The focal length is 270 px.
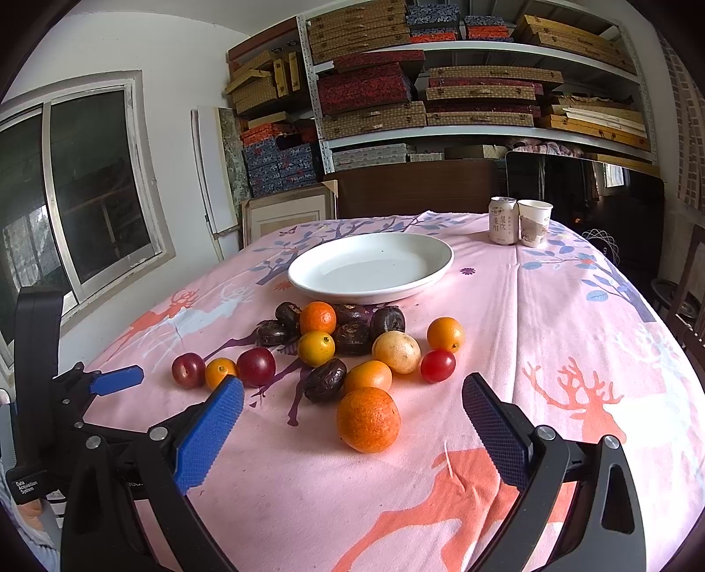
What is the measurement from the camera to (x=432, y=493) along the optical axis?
5.11 inches

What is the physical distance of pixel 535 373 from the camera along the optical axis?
19.6 centimetres

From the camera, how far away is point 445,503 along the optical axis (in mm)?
122

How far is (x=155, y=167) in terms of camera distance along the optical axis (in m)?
1.002

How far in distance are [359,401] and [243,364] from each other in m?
0.131

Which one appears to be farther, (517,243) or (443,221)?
(443,221)

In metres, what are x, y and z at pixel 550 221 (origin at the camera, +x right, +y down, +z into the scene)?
(0.501, -0.202, 0.541)

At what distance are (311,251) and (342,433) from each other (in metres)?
0.370

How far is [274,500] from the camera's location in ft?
0.450

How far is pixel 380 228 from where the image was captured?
657mm

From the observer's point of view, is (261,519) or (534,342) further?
(534,342)

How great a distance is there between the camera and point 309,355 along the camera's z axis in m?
0.250

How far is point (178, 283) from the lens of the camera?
4.078 feet

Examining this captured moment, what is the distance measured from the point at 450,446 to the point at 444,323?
0.117 meters

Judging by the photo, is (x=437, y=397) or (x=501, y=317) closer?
(x=437, y=397)

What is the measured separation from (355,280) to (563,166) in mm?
1123

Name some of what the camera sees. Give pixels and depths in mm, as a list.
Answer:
- big orange (368, 419): 155 mm

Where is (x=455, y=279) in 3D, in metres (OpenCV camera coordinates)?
(0.146, -0.030, 0.376)
